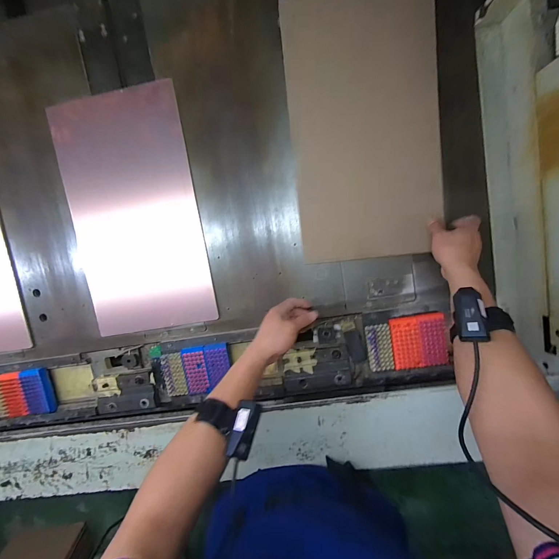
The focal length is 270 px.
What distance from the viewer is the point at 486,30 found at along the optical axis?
0.527 metres

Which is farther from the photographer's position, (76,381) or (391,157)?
(76,381)

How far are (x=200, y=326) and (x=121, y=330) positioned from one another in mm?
195

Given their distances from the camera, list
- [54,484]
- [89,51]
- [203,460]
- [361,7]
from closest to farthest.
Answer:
[203,460]
[361,7]
[89,51]
[54,484]

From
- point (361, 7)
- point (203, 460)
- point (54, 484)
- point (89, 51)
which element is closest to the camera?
point (203, 460)

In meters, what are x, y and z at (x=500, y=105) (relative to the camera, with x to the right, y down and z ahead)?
(0.442, -0.348, 0.541)

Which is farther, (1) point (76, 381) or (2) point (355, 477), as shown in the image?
(1) point (76, 381)

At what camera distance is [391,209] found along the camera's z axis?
56.7cm

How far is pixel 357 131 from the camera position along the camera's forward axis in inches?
21.89

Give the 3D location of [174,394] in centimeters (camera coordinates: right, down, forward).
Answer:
(-24.6, 27.0, 63.3)

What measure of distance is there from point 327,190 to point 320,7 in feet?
1.119

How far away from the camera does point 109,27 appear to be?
1.835ft

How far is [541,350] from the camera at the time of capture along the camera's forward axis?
0.542 meters

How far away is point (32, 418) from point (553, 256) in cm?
121.3

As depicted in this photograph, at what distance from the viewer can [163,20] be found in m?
0.545

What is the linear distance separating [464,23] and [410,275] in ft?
1.562

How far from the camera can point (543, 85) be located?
46.0 cm

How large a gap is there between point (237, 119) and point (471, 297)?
53.0 centimetres

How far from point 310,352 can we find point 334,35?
0.650 meters

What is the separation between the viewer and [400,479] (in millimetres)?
1476

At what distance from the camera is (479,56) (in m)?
0.531

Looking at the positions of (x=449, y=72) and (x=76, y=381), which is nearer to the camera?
(x=449, y=72)

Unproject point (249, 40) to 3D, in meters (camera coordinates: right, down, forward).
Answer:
(-0.060, -0.475, 0.538)
